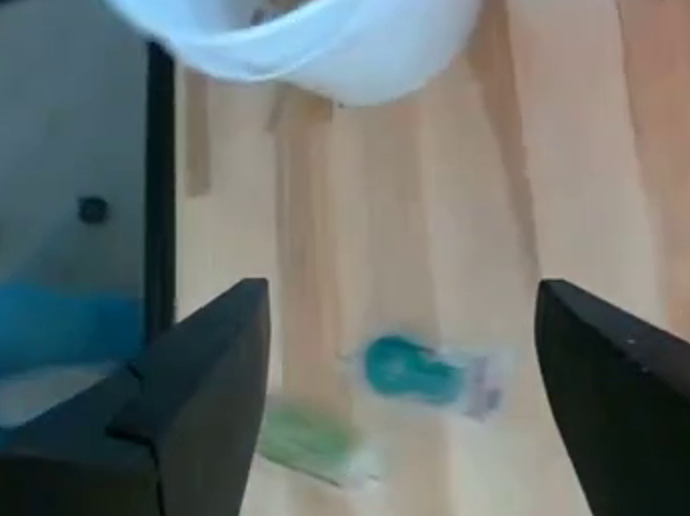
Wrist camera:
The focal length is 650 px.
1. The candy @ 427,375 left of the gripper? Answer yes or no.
No.
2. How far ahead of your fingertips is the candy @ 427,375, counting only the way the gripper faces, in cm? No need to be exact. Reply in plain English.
About 14 centimetres along the axis.
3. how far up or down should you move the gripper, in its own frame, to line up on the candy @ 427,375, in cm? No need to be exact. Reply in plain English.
That's 11 centimetres down, gripper frame.
